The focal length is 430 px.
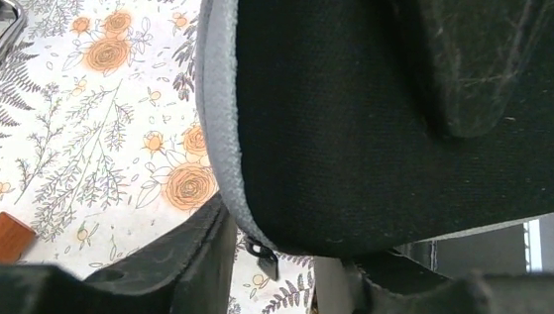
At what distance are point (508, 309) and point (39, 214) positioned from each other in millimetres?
366

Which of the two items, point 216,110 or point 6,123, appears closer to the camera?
point 216,110

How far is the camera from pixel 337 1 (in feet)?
0.204

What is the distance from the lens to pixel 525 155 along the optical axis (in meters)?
0.086

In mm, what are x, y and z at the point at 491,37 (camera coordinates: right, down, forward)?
(34, -19, 66)

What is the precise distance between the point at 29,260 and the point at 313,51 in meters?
0.331

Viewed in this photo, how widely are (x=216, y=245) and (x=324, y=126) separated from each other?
1.66 inches

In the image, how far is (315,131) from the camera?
2.66 inches

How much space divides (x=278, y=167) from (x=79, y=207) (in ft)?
1.014

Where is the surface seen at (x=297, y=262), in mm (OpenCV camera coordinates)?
(14, 74, 298)

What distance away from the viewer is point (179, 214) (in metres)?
0.323

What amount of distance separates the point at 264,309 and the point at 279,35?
0.831 ft

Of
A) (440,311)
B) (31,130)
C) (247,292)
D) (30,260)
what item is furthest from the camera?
(31,130)

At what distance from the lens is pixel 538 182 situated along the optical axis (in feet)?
0.295

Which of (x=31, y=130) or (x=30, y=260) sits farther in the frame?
(x=31, y=130)

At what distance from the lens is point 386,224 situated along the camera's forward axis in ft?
0.254

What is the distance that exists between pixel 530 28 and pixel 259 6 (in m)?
0.045

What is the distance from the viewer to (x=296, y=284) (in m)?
0.291

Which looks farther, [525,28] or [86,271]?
[86,271]

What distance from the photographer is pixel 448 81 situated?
66 mm

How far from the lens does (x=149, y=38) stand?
0.411 metres

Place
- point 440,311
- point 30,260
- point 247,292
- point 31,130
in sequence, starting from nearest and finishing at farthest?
point 440,311
point 247,292
point 30,260
point 31,130

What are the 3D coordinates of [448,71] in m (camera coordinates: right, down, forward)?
(0.026, -0.013, 0.065)
